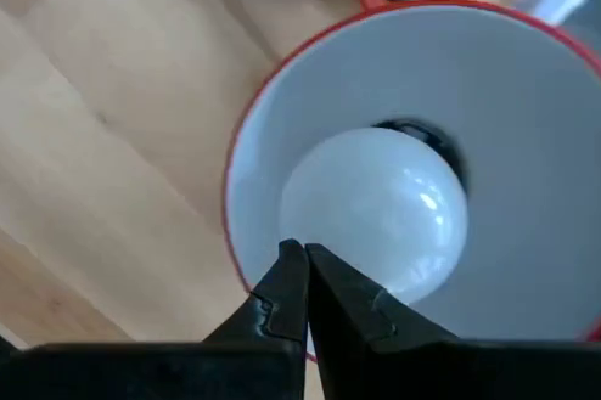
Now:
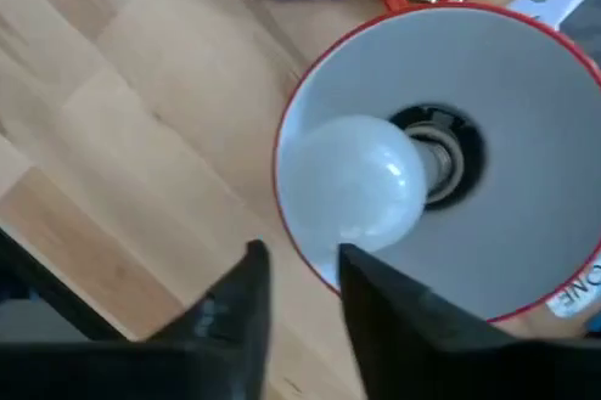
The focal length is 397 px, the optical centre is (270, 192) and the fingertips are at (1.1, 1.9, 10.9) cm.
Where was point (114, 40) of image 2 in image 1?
[46, 21]
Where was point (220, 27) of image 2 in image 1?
[183, 14]
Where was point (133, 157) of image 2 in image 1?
[69, 167]
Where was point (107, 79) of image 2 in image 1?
[35, 70]
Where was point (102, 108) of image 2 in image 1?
[30, 106]
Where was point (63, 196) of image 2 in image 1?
out of view
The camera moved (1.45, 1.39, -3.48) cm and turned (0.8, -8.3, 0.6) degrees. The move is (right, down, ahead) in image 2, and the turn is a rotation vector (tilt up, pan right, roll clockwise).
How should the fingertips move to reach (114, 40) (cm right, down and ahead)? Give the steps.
Same point in image 1: (46, 21)
Lens distortion: small
Corrected for the turn = (46, 21) rotated by (-0.8, 8.3, -0.6) degrees = (116, 41)
Disparity in x = 116 - 114 = 2 px, too small to triangulate
Depth by eye ≈ 25.2 cm
Right of the camera = (x - centre x) * depth / focal length = (114 - 270) * 25.2 / 397 = -9.9 cm
Down from the camera = (y - centre y) * depth / focal length = (40 - 192) * 25.2 / 397 = -9.6 cm
From the fingertips = (right, down, depth) - fingertips = (-9.9, -9.6, 25.2) - (1.1, 1.9, 10.9) = (-11.0, -11.5, 14.3) cm
Between the fingers? no
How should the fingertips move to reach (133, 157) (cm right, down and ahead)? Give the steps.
Same point in image 1: (69, 167)
Lens distortion: small
Corrected for the turn = (69, 167) rotated by (-0.8, 8.3, -0.6) degrees = (137, 176)
Disparity in y = 176 - 157 = 19 px
Pixels from centre = 176 - 192 = -16 px
Depth = (focal length * move down - pixels from centre * move ahead) / disparity = (397 * 1.39 - (-16) * (-3.48)) / 19 = (551.83 - 55.68) / 19 = 496.15 / 19 = 26.1 cm
Right of the camera = (x - centre x) * depth / focal length = (133 - 270) * 26.1 / 397 = -9.0 cm
Down from the camera = (y - centre y) * depth / focal length = (157 - 192) * 26.1 / 397 = -2.3 cm
From the fingertips = (right, down, depth) - fingertips = (-9.0, -2.3, 26.1) - (1.1, 1.9, 10.9) = (-10.1, -4.2, 15.2) cm
Between the fingers? no
